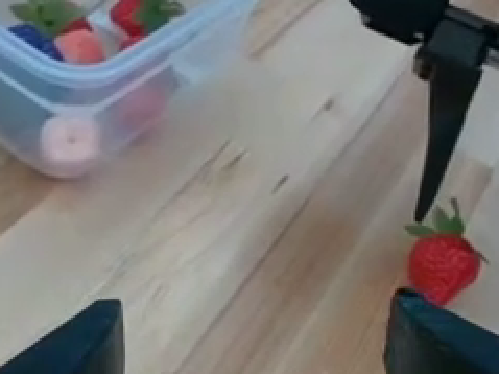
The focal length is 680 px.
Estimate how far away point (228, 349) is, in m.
0.286
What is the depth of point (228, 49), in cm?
38.1
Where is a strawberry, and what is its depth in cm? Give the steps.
Pixel: (447, 262)
Edges: (410, 276), (466, 241)
Span in the image = √((466 - 410)² + (276 - 241)²) = 66 px
Physical span ≈ 3.1 cm
Depth = focal length · physical span / span in the image = 680 · 3.1 / 66 = 31.9 cm
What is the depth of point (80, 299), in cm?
28.7
